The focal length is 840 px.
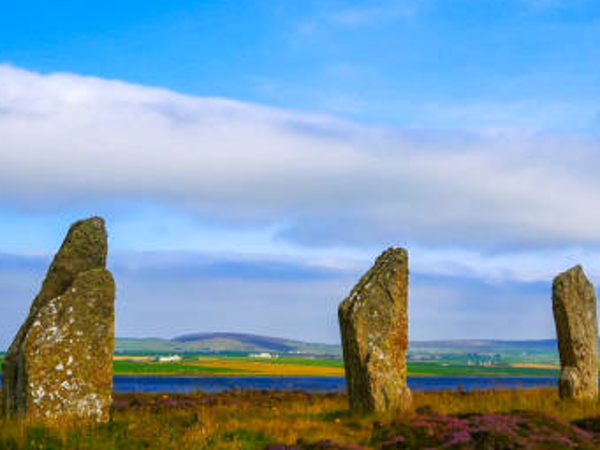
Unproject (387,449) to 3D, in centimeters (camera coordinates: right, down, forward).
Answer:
(167, 424, 1587)

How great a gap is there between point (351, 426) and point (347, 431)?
0.66 m

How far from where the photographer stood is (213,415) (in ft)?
63.3

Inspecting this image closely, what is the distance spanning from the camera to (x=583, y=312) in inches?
960

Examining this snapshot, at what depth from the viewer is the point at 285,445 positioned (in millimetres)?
14418

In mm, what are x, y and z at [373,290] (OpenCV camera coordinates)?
(1725, 1543, 19479)

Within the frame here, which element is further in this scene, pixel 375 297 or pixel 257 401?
pixel 257 401

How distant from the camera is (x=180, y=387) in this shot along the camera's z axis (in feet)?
174

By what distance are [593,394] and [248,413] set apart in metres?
10.4

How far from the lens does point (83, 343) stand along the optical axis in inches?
624

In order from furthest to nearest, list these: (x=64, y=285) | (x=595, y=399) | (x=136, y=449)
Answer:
(x=595, y=399)
(x=64, y=285)
(x=136, y=449)

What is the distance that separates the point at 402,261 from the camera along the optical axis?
20029 millimetres

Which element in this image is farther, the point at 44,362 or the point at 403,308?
the point at 403,308

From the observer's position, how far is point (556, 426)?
1767 cm

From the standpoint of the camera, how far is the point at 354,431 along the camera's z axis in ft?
56.2

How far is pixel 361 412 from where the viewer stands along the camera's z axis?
1885 cm

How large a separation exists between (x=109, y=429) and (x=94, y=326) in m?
1.92

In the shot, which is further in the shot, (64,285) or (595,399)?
(595,399)

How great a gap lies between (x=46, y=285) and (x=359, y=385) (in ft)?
23.1

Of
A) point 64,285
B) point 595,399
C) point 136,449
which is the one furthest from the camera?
point 595,399

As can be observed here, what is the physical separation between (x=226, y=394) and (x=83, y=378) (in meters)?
16.6

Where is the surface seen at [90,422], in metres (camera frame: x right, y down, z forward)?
(-3.77, 3.59, 15.67)

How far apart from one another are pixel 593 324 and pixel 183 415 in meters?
12.7
